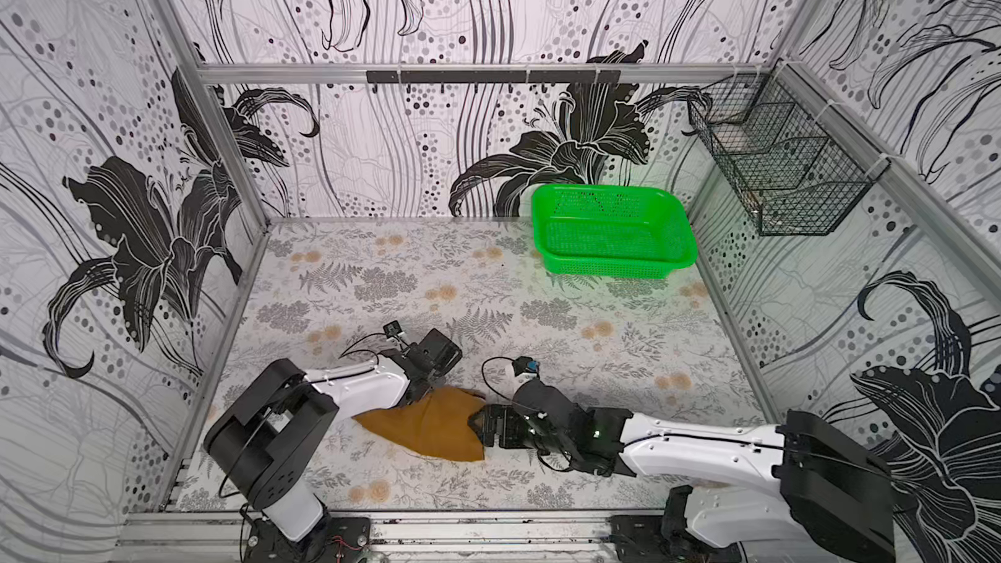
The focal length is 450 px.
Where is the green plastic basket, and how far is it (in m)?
(601, 230), 1.214 m
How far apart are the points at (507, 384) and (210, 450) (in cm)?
58.9
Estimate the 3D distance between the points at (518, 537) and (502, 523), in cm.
3.4
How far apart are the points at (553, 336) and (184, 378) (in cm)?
78.7
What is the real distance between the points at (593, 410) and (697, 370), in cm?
42.8
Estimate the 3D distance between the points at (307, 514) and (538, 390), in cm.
36.1
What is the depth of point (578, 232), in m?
1.205
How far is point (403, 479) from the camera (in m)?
0.822
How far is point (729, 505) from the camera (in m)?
0.581
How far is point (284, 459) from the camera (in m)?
0.458
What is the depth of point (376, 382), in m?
0.592
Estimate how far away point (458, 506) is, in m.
0.791
